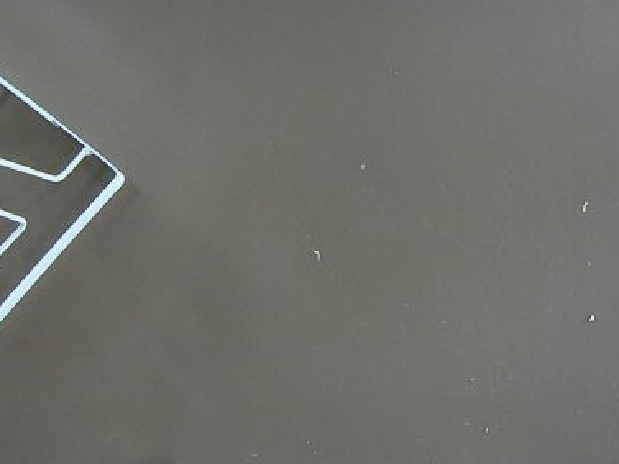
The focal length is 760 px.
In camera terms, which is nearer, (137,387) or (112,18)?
(137,387)

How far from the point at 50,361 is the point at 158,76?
0.186 metres

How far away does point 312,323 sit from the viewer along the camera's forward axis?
1.556 ft

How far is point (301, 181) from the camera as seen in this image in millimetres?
486

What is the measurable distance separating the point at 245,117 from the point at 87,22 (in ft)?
0.393

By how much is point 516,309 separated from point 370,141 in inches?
5.55

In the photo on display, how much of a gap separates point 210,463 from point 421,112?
0.251 meters

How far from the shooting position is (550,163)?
0.485m

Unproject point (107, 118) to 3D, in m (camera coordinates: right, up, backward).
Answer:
(-0.127, 0.072, -0.494)

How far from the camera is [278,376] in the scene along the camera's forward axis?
0.470m

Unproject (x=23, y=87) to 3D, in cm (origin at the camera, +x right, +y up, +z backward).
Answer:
(-17.9, 9.2, -49.8)

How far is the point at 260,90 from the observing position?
1.623ft

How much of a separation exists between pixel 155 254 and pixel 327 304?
110 millimetres

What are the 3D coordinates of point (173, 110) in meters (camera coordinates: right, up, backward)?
(-0.086, 0.078, -0.494)

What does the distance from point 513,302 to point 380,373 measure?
0.309 ft

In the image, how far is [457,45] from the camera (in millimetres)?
497

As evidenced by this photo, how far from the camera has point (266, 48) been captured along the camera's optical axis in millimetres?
499

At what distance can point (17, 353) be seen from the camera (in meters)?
0.475

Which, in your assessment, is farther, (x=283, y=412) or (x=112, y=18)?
(x=112, y=18)

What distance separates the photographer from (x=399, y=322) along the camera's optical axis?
0.473 metres
